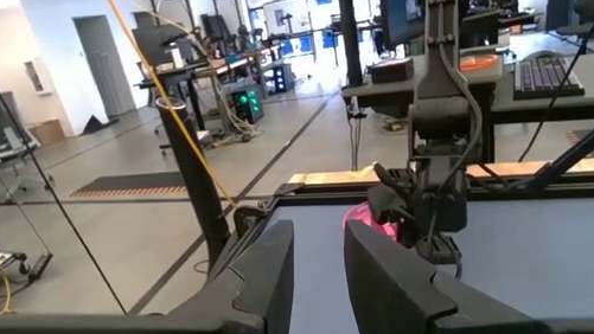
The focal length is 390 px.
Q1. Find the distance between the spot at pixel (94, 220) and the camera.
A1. 3.02 m

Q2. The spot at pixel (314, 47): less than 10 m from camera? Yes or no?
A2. Yes

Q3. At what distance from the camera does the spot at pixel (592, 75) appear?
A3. 1.10 m

